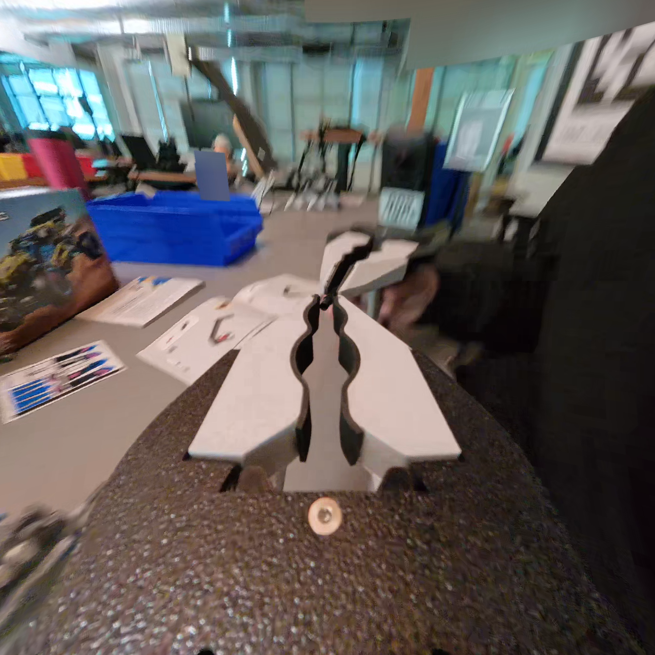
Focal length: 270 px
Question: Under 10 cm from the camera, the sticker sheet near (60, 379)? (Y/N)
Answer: N

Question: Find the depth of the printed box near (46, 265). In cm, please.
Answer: 32.0 cm

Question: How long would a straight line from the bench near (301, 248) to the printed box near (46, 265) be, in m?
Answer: 0.430 m

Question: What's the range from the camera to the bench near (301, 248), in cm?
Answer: 63.8 cm

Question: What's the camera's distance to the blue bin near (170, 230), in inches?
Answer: 19.1 in

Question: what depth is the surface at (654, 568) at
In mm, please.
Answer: 125 mm

